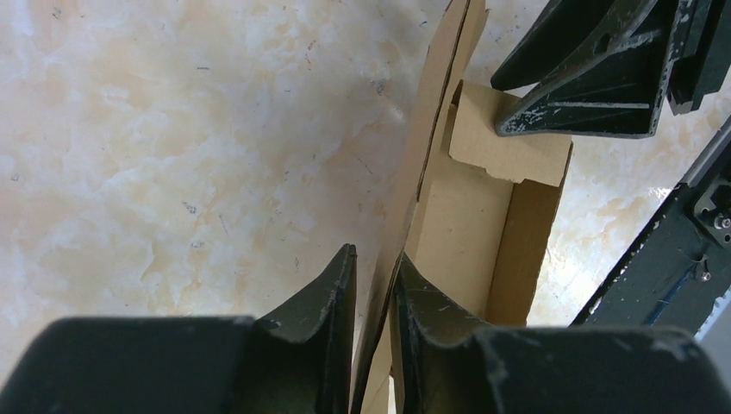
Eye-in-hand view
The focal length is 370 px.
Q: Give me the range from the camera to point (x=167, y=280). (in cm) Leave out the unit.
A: 24.8
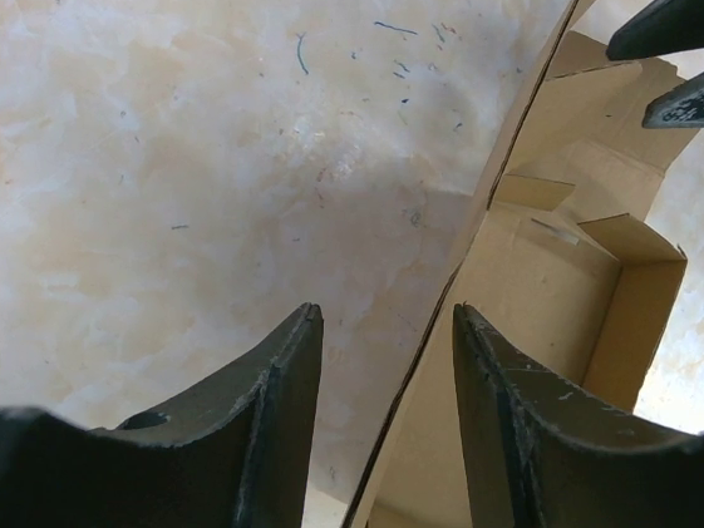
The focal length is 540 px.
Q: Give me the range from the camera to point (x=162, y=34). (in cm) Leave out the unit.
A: 25.1
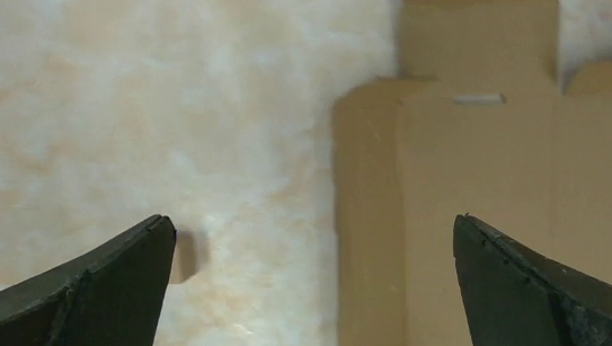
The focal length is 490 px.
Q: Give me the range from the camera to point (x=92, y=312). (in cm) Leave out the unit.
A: 9.6
